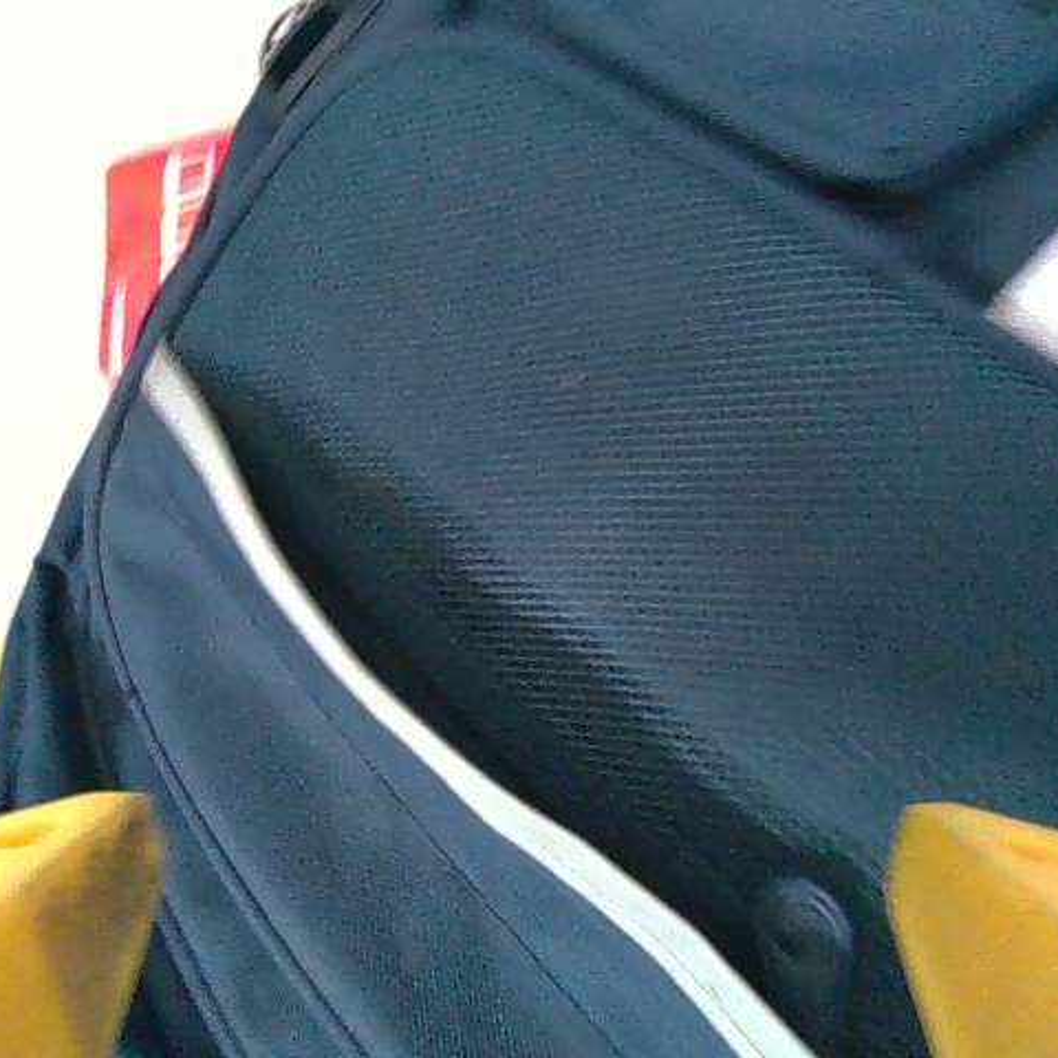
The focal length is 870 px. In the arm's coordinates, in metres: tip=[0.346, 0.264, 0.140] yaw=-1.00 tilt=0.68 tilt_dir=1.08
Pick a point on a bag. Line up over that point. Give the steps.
Bag: at (578, 519)
Spot straight below the gripper: (636, 771)
Offset right in the image ≈ -0.009 m
Offset up in the image ≈ 0.041 m
Image right, in the arm's axes = (cos(yaw), sin(yaw)) = (cos(-1.00), sin(-1.00)) = (0.540, -0.841)
Image up, in the arm's axes = (-sin(yaw), cos(yaw)) = (0.841, 0.540)
Move = offset right × image right + offset up × image up = -0.009 × (0.540, -0.841) + 0.041 × (0.841, 0.540) = (0.030, 0.030) m
Target = tip + move = (0.346, 0.264) + (0.030, 0.030) = (0.376, 0.294) m
Distance to move = √(0.030² + 0.030²) = 0.042 m
Lined up to begin with (within 0.02 m)? 0.042 ≥ 0.02, so no
